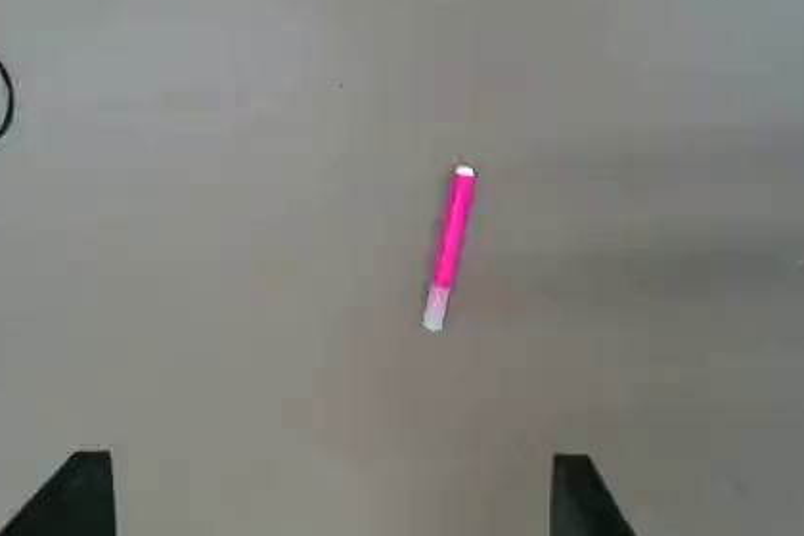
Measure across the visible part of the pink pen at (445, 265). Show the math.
True size ≈ 13.5 cm
Edge pixels: (432, 330), (467, 165)
Size in pixels = √((467 − 432)² + (330 − 165)²) = 169 px
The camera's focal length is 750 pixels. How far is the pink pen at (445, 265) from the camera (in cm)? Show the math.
Distance from the camera = focal length × true size / size in pixels = 750 × 13.5 / 169 = 59.9 cm
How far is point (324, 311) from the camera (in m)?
0.606
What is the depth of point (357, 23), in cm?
57.0
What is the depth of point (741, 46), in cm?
56.1
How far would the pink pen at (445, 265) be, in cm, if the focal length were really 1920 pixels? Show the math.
Distance from the camera = focal length × true size / size in pixels = 1920 × 13.5 / 169 = 153.4 cm
